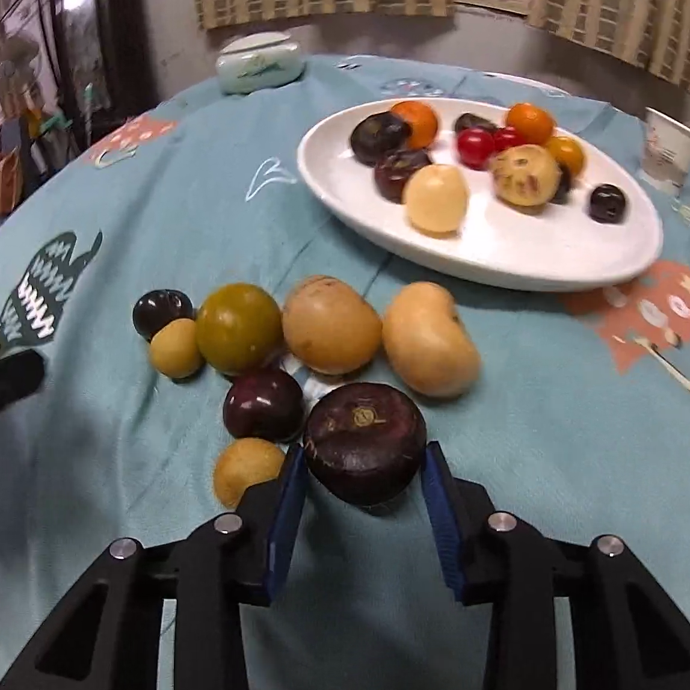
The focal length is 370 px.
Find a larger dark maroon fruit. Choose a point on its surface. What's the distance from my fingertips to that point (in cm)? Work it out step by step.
Where the fingertips would meet: at (369, 461), depth ≈ 12.9 cm
Larger dark maroon fruit: at (363, 440), depth ≈ 11.0 cm
Forward = object depth − fingertip depth = 11.0 − 12.9 = -1.9 cm
Right of the fingertips ≈ -0.2 cm
Down from the fingertips ≈ -1.2 cm
Straight-line distance = √(forward² + right² + down²) = √((-1.9)² + (-0.2)² + (-1.2)²) = 2.3 cm
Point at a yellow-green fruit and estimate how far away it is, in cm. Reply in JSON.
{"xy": [172, 350], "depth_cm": 14.5}
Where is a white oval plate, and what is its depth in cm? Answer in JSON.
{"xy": [557, 249], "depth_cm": 19.6}
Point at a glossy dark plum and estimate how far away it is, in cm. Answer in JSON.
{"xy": [159, 307], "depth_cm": 15.4}
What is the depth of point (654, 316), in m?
0.173
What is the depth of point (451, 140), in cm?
27.0
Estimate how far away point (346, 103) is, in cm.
34.9
